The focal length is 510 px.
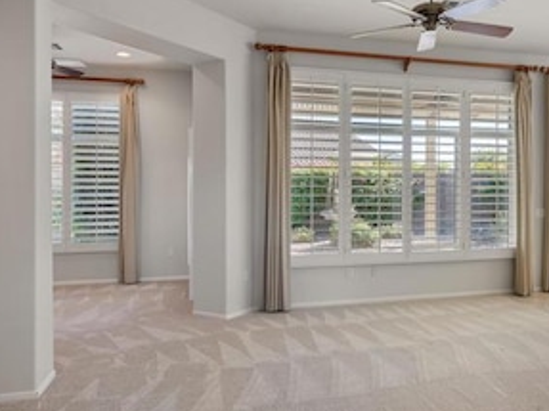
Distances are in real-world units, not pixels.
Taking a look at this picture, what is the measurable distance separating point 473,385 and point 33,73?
11.5 feet

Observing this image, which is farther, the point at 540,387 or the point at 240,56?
the point at 240,56

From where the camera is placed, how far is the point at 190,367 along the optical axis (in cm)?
395

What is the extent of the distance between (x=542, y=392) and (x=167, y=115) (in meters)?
6.09

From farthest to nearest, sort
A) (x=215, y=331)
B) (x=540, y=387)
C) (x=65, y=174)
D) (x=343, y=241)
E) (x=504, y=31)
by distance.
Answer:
(x=65, y=174) > (x=343, y=241) > (x=215, y=331) > (x=504, y=31) > (x=540, y=387)

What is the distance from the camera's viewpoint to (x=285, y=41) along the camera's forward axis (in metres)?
5.74

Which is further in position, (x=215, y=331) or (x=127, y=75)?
(x=127, y=75)

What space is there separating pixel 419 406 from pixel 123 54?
567 cm

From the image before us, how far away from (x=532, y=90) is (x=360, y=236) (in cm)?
296

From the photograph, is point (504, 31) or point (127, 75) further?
point (127, 75)

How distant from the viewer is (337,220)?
5.76m

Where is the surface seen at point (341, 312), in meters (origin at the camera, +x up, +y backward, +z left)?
(-1.15, -5.47, -0.76)

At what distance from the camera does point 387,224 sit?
5849 mm

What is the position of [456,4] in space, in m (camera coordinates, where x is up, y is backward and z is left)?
(1.45, -3.54, -1.33)

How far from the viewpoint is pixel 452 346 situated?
4.18 m

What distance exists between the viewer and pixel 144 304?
6125 mm

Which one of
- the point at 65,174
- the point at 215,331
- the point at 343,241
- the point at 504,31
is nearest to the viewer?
the point at 504,31

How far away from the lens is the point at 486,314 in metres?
5.19

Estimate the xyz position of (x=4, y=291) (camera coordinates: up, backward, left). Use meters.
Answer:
(-0.54, -3.46, 1.65)

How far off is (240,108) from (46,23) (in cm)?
222

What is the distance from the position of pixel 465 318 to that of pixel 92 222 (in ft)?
17.1

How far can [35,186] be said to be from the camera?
11.4ft

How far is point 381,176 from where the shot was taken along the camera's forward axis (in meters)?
5.81
